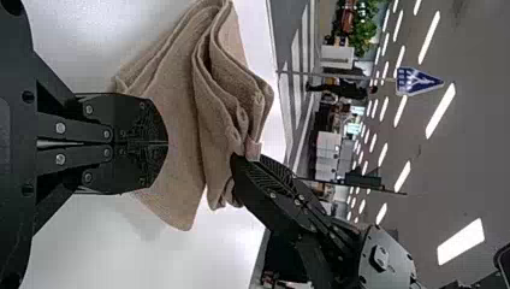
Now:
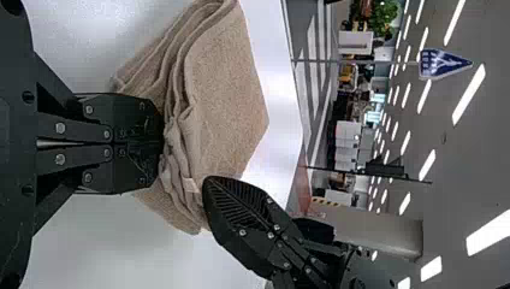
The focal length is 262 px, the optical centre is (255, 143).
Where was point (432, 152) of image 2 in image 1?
[407, 164]
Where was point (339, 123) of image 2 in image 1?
[321, 133]
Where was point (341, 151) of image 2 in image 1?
[321, 160]
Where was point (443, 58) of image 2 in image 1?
[417, 76]
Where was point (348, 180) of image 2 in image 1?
[328, 189]
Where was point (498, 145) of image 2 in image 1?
[466, 159]
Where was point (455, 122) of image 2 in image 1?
[428, 136]
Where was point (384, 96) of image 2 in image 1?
[363, 109]
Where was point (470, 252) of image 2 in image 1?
[440, 261]
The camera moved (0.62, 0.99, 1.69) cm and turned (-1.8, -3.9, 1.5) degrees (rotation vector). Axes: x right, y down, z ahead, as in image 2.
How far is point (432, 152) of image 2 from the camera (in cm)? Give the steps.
In image 1: (407, 164)
Lens distortion: small
Corrected for the turn = (407, 164) rotated by (1.8, 3.9, -1.5) degrees = (432, 152)
Shift in x = 432 − 432 = 0 px, too small to triangulate
Depth by eye ≈ 534.1 cm
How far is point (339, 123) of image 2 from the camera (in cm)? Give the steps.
In image 1: (321, 133)
Lens distortion: small
Corrected for the turn = (321, 133) rotated by (1.8, 3.9, -1.5) degrees = (340, 122)
Shift in x = 340 − 339 = 1 px, too small to triangulate
Depth by eye ≈ 773.2 cm
